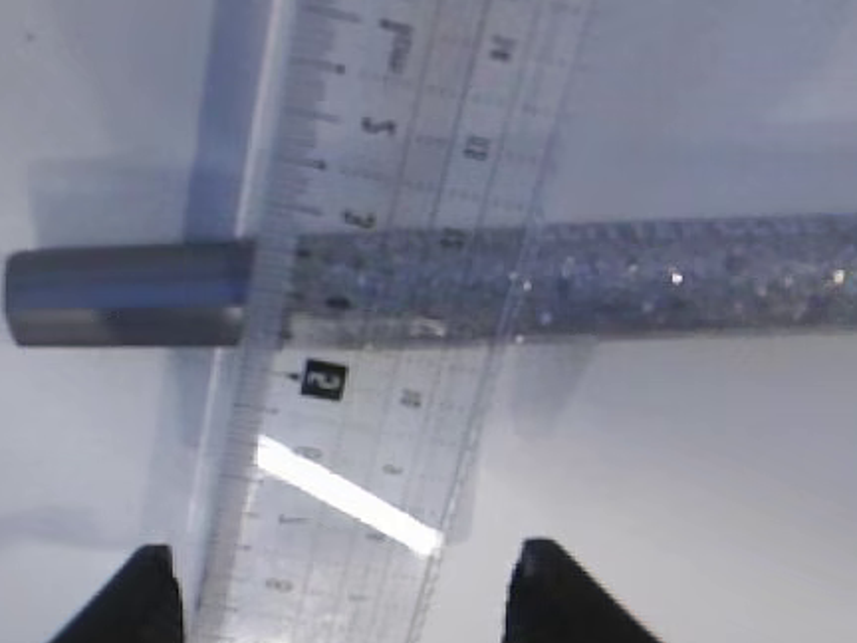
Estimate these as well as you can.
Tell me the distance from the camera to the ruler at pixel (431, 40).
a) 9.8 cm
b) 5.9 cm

a)

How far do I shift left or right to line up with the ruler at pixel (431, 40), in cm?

Right by 1.0 cm.

